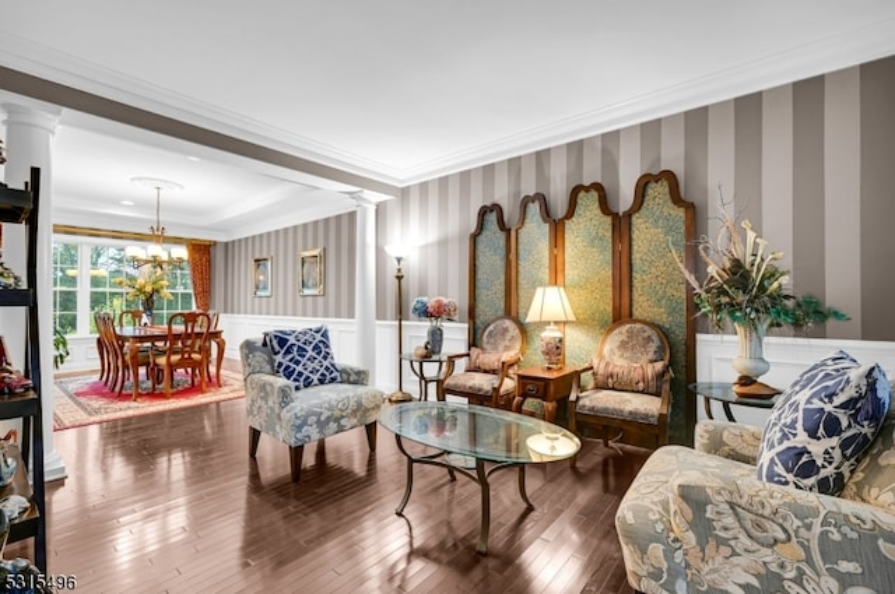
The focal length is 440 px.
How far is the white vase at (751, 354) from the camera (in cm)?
255.5
